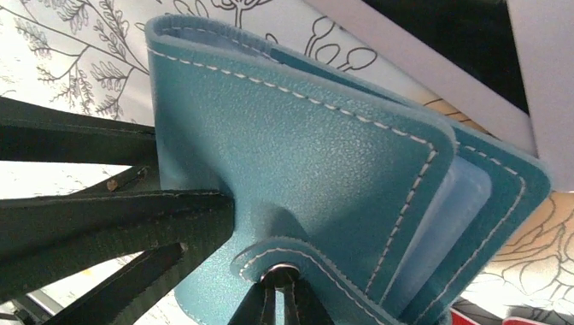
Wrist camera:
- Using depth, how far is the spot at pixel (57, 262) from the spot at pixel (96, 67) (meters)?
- Around 0.078 m
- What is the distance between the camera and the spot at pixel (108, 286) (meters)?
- Around 0.088 m
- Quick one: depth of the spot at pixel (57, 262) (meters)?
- Around 0.063 m
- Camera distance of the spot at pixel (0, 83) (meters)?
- Around 0.166 m
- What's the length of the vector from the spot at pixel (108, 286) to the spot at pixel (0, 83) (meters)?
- Around 0.137 m
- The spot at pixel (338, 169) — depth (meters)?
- Around 0.069 m
